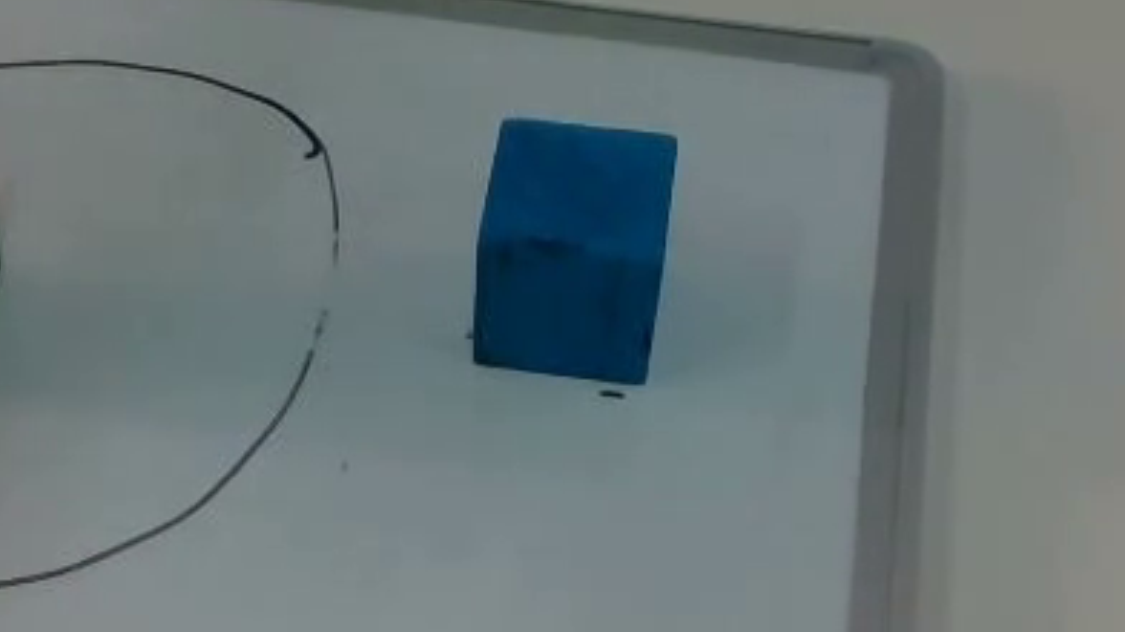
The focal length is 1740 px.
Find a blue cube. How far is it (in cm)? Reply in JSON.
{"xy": [575, 208], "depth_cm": 45.5}
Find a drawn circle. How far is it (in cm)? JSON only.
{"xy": [162, 196], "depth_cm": 53.4}
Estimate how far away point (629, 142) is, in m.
0.47
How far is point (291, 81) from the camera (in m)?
0.57
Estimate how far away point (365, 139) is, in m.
0.55
